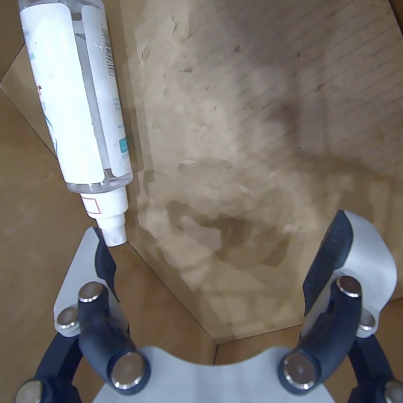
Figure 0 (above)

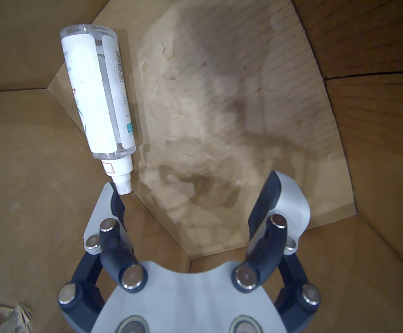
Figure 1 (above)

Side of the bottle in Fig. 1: left.
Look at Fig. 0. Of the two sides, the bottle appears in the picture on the left.
